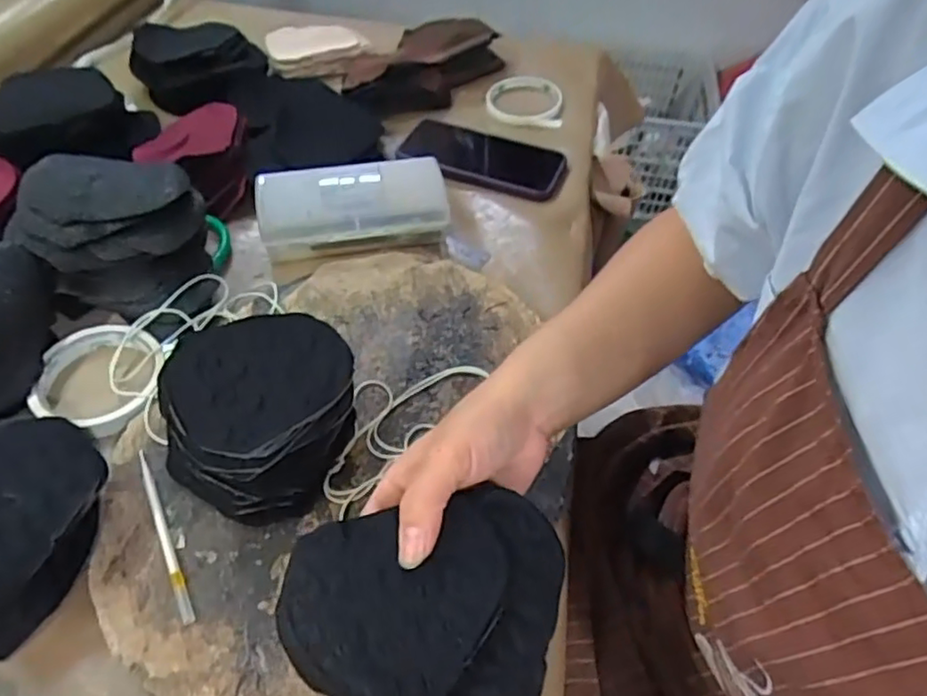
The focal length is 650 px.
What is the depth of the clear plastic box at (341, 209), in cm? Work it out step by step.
Edges: (256, 219), (447, 195)
Real size across the line of sight ≈ 17.2 cm
Size in the image = √((447 − 256)² + (219 − 195)²) = 193 px
Depth = focal length × real size / size in the image = 650 × 17.2 / 193 = 57.9 cm
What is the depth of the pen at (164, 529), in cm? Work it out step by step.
Edges: (139, 452), (190, 625)
Real size across the line of sight ≈ 10.9 cm
Size in the image = √((190 − 139)² + (625 − 452)²) = 180 px
Depth = focal length × real size / size in the image = 650 × 10.9 / 180 = 39.4 cm
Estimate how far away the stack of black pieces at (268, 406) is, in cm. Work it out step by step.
Edges: (259, 314), (259, 525)
Real size across the line of sight ≈ 13.6 cm
Size in the image = 525 − 314 = 211 px
Depth = focal length × real size / size in the image = 650 × 13.6 / 211 = 41.9 cm
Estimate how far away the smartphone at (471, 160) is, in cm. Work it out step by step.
Edges: (404, 140), (563, 182)
Real size across the line of sight ≈ 16.9 cm
Size in the image = √((563 − 404)² + (182 − 140)²) = 164 px
Depth = focal length × real size / size in the image = 650 × 16.9 / 164 = 67.0 cm
